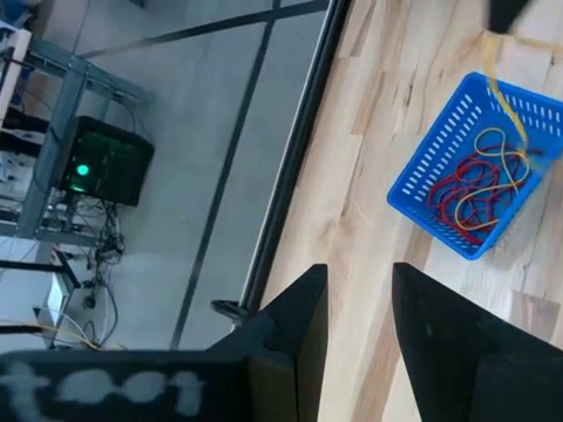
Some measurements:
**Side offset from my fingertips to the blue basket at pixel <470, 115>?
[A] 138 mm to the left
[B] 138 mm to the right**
[B]

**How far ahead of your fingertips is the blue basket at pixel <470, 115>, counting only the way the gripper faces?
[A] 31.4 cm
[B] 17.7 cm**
[A]

